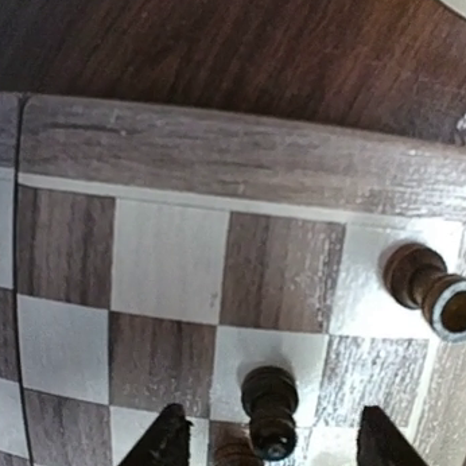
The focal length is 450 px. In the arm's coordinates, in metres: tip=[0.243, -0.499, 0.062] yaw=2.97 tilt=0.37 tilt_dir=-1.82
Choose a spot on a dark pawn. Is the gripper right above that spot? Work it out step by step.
Dark pawn: at (271, 400)
Where the gripper would land: (274, 423)
Offset right in the image: about -0.001 m
Offset up in the image: about 0.000 m
Image right, in the arm's axes = (cos(yaw), sin(yaw)) = (cos(2.97), sin(2.97)) = (-0.985, 0.171)
Image up, in the arm's axes = (-sin(yaw), cos(yaw)) = (-0.171, -0.985)
Move = offset right * image right + offset up * image up = -0.001 * (-0.985, 0.171) + 0.000 * (-0.171, -0.985) = (0.001, 0.000) m
New position = tip + move = (0.243, -0.499) + (0.001, 0.000) = (0.244, -0.499) m
Distance to move = sqrt(0.001^2 + 0.000^2) = 0.001 m
Lined up (within 0.02 m)? 0.001 < 0.02, so yes
